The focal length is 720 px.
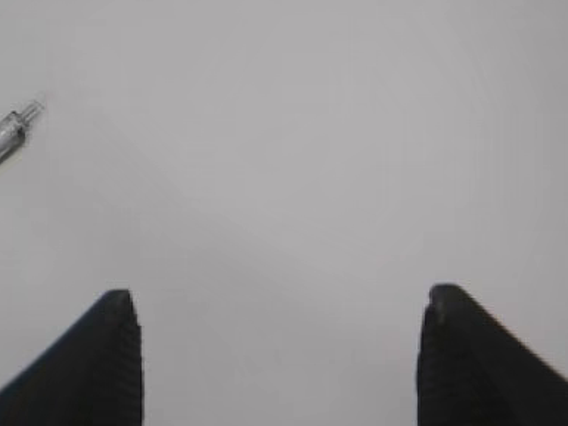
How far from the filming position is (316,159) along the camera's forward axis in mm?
397

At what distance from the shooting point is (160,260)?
0.38 m

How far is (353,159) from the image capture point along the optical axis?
0.40 m

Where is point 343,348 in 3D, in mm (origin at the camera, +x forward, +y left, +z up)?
(388, -31, -71)

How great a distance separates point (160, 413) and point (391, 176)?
17.3 centimetres

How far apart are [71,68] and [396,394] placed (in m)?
0.24

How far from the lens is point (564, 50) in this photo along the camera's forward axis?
1.382 ft

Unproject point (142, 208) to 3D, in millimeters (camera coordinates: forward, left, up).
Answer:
(383, 75, 2)

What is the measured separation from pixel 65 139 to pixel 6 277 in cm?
7.6

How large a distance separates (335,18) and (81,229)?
0.18m

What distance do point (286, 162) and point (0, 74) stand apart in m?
0.16

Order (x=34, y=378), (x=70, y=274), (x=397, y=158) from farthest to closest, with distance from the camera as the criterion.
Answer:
(x=397, y=158) → (x=70, y=274) → (x=34, y=378)

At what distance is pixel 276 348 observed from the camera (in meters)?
0.38

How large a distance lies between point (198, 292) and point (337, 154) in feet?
0.35

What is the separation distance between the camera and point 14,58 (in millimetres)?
383

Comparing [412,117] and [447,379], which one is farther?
[412,117]

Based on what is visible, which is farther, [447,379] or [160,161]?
[160,161]

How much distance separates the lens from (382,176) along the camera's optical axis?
400 mm

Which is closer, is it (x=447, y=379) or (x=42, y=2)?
(x=447, y=379)

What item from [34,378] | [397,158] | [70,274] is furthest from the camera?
[397,158]

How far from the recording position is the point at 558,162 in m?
0.41

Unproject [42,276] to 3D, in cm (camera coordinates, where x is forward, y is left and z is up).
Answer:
(37.3, 12.3, -3.2)

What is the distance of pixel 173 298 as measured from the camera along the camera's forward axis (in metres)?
0.38
